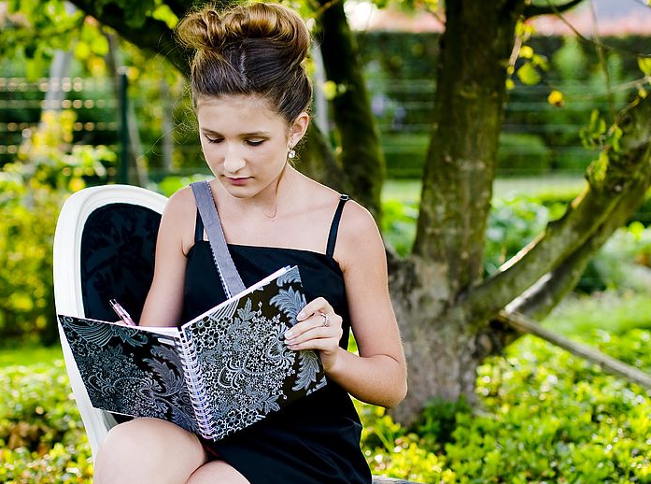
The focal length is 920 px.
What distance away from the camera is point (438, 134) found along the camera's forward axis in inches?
134

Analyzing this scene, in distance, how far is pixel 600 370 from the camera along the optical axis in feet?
14.0

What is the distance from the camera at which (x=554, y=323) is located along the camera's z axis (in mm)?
5948

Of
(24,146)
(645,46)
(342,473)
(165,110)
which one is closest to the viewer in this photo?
(342,473)

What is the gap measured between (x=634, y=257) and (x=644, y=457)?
13.2ft

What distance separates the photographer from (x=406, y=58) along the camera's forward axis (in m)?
16.9

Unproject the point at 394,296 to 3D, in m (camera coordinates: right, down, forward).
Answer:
(0.26, 0.21, 3.53)

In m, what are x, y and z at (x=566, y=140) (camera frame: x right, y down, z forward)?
(3.82, -1.61, 14.83)

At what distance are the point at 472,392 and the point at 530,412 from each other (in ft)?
0.79

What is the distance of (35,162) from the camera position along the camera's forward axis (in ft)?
18.4

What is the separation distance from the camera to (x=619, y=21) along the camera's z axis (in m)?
18.9

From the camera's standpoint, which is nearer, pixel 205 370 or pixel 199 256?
pixel 205 370

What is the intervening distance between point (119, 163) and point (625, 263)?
3.74 meters

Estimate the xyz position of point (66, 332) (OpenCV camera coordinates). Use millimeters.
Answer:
(-493, 172, 1739)

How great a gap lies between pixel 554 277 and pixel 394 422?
0.90 m

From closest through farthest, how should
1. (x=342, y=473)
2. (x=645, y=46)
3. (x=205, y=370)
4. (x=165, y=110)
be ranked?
(x=205, y=370)
(x=342, y=473)
(x=165, y=110)
(x=645, y=46)

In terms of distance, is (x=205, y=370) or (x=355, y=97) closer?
(x=205, y=370)

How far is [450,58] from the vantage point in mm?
3351

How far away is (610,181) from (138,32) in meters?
1.69

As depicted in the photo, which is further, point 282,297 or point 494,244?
point 494,244

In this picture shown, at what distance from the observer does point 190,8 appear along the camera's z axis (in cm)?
293

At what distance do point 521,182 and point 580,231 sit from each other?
7.71m

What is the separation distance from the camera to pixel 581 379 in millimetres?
4199
